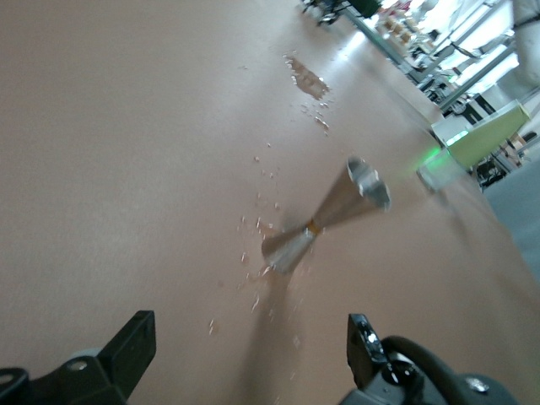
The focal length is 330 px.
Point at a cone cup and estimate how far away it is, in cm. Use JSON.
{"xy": [329, 218], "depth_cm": 27.6}
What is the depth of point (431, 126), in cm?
120.5
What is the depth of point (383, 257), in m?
0.440
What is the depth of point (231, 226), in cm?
30.2
